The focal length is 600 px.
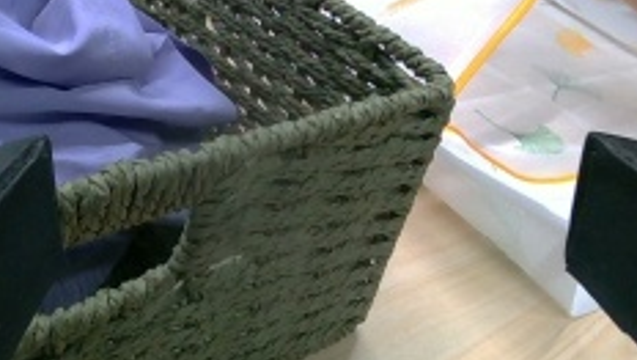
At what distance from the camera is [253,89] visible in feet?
0.858

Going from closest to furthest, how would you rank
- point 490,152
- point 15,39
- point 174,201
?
1. point 174,201
2. point 15,39
3. point 490,152

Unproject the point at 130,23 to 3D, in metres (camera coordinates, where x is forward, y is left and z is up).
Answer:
(0.211, 0.070, 0.058)

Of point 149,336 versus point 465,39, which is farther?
point 465,39

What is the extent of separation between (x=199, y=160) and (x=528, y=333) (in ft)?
0.671

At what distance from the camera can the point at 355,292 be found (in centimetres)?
23.2

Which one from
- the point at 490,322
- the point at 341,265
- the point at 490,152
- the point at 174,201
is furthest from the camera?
the point at 490,152

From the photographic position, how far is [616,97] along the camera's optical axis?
41.8 cm

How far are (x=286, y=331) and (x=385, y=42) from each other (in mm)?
106

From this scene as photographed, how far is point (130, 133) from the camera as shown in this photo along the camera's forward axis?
21.4 centimetres

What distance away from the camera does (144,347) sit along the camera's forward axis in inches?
6.72

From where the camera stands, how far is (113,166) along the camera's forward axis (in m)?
0.119

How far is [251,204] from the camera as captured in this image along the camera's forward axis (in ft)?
0.508

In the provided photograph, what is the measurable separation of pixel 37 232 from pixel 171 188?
0.047m

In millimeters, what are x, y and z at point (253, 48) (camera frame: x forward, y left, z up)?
(253, 28, 57)

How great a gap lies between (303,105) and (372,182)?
0.217ft

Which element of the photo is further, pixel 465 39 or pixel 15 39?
pixel 465 39

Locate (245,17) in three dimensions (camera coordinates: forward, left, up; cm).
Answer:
(25.2, 3.2, 7.0)

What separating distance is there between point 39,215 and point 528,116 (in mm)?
363

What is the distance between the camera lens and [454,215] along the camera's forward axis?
0.330 meters

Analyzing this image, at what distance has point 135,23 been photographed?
214 millimetres
